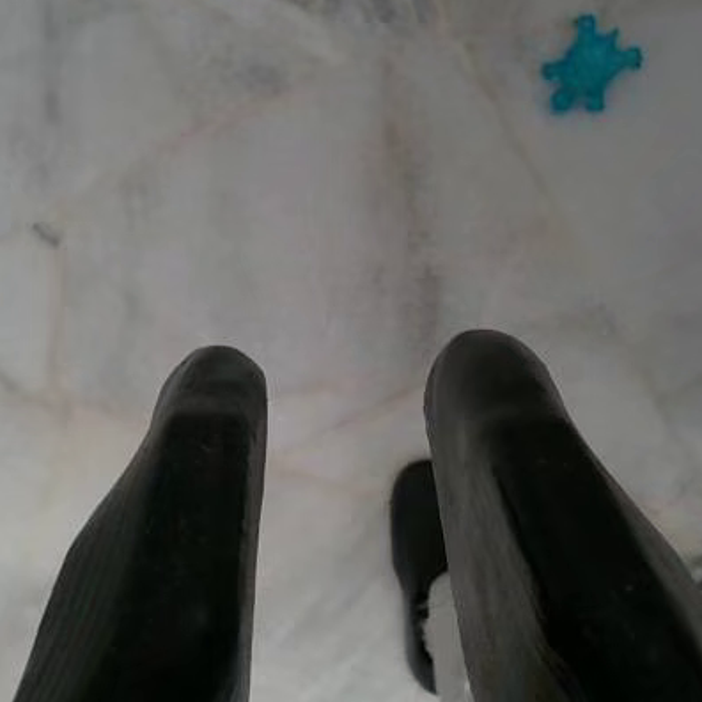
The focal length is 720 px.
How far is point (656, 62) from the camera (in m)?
0.66
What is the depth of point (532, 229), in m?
0.66
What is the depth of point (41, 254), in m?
0.69
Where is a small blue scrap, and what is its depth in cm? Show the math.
Location: (596, 61)
Edges: (553, 108), (618, 30)
Size in the image = √((618 - 553)² + (108 - 30)²) = 102 px
True size ≈ 9.1 cm
Depth = focal length × true size / size in the image = 720 × 9.1 / 102 = 64.2 cm
